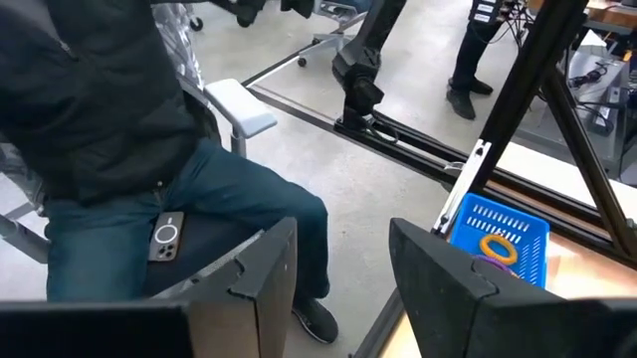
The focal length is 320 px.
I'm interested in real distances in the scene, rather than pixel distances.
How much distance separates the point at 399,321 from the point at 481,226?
20.4cm

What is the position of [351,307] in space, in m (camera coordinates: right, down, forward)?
(0.135, 0.502, 1.242)

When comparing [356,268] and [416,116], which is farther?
[416,116]

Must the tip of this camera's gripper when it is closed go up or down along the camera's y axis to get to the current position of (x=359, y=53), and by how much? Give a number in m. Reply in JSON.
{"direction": "up", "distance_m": 0.227}

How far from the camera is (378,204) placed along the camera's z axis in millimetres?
1607

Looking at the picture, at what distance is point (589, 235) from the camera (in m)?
0.477

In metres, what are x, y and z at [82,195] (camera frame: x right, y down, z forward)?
(-0.386, 0.029, 0.527)

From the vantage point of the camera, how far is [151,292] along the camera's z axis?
569 millimetres

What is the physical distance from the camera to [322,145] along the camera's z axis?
192.6 centimetres

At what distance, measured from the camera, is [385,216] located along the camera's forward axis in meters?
1.557

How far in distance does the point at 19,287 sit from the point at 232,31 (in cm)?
263.2

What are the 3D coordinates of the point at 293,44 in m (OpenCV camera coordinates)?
(-0.212, -1.193, 2.882)

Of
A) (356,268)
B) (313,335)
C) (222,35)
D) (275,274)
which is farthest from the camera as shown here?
(222,35)

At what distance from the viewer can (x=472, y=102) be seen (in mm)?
2096

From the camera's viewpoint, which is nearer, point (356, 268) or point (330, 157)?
point (356, 268)

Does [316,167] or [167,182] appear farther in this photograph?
[316,167]

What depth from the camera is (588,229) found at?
1.598 feet

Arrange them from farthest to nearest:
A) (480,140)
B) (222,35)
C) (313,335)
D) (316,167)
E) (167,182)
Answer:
(222,35)
(316,167)
(313,335)
(167,182)
(480,140)

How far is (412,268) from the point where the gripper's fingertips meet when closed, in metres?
0.028

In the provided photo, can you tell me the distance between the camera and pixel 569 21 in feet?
1.135

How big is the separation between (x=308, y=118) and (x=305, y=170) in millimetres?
485

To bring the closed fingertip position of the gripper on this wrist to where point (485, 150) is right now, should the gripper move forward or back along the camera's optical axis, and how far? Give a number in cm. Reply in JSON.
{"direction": "forward", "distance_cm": 37.5}

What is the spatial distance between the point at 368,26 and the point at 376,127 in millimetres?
195

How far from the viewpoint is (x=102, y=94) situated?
48.0 centimetres

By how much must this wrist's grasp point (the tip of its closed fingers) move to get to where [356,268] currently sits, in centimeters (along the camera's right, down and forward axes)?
(15.8, 36.3, 125.4)

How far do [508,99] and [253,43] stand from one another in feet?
9.324

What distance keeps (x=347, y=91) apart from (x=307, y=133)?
4.708ft
